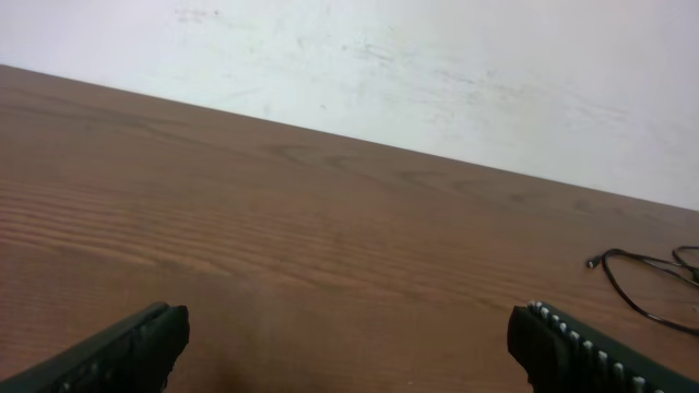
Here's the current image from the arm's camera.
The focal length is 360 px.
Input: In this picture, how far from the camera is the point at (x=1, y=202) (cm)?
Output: 31
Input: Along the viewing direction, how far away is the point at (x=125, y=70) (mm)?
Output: 536
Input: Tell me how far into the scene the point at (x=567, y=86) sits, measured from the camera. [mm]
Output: 584
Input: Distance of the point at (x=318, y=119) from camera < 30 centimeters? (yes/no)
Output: No.
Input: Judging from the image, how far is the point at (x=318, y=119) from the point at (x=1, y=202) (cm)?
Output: 40
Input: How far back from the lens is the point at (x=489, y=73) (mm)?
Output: 565
